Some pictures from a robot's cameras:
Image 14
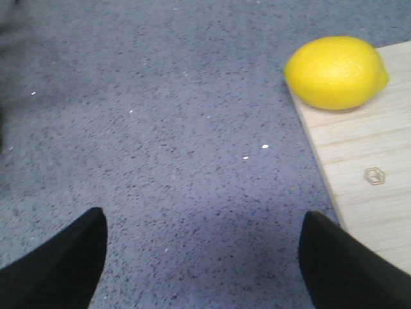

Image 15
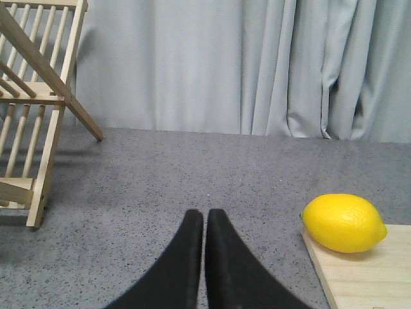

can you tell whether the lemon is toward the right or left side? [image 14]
right

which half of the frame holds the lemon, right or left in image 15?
right

